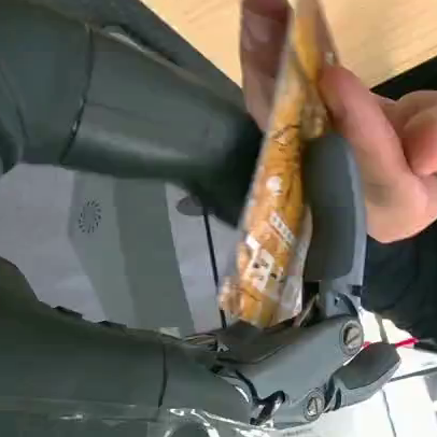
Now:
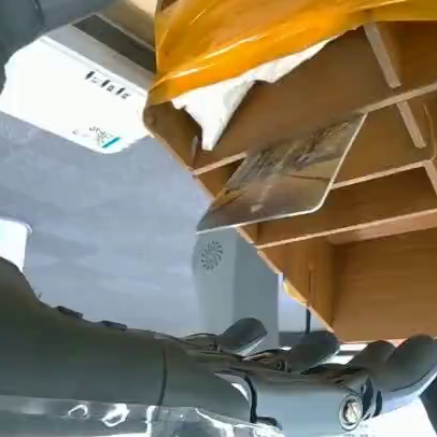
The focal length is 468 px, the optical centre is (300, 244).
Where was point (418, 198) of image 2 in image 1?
out of view
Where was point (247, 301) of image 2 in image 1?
[139, 256]
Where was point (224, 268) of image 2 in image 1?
[106, 232]
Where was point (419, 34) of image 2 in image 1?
out of view
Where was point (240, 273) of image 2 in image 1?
[125, 228]
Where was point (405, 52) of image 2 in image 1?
out of view
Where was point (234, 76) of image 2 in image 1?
out of view
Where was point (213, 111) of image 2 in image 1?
out of view
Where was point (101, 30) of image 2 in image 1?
out of view
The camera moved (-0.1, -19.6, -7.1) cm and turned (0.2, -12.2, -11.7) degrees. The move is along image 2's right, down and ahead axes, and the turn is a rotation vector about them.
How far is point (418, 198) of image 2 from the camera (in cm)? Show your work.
Same point in image 1: out of view, so can't triangulate
Depth by eye ~ 19.3 cm
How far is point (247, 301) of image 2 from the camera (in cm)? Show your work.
Same point in image 1: (139, 256)
Lens distortion: small
Without the rotation = (139, 256) rotated by (-0.2, 12.2, 11.7) degrees = (244, 236)
Shift in y = 236 - 301 = -65 px
Pixels from centre = 236 - 244 = -8 px
Depth = (focal length * move down - pixels from centre * move ahead) / shift = (468 * (-19.6) - (-8) * (-7.1)) / (-65) = (-9172.8 - 56.8) / (-65) = -9229.6 / (-65) = 142.0 cm
